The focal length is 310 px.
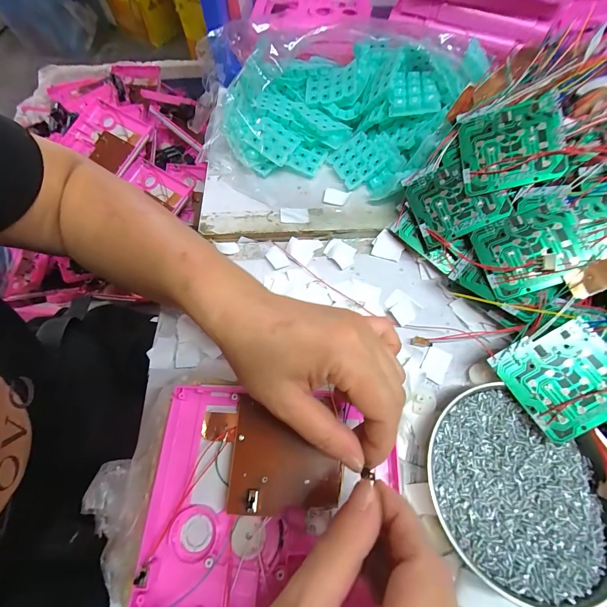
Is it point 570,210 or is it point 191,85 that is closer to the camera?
point 570,210

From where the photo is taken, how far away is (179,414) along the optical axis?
236 mm

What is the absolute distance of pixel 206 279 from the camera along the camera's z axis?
198mm

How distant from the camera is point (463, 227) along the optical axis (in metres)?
0.28

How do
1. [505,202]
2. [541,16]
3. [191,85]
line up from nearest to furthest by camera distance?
[505,202]
[541,16]
[191,85]

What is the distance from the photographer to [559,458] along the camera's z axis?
0.759ft

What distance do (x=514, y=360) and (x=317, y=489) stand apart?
0.589 ft

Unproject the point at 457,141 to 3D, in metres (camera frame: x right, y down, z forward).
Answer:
(0.140, -0.147, 0.281)

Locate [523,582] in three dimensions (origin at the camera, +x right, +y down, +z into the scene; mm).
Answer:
(141, 178, 198)

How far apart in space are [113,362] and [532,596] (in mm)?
388

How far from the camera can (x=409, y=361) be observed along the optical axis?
0.905ft

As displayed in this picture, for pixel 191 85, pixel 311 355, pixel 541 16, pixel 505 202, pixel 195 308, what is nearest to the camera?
pixel 311 355

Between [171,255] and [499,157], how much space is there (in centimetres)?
27.8

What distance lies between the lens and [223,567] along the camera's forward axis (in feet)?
0.64

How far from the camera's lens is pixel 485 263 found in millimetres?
270

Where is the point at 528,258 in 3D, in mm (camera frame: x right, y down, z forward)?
(185, -37, 255)

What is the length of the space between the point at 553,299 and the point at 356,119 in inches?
11.06

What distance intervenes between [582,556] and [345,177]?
367 millimetres

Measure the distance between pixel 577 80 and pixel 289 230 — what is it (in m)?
0.27

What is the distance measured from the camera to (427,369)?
275 millimetres

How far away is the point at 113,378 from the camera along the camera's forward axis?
31.7 centimetres

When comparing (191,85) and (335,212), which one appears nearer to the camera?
(335,212)
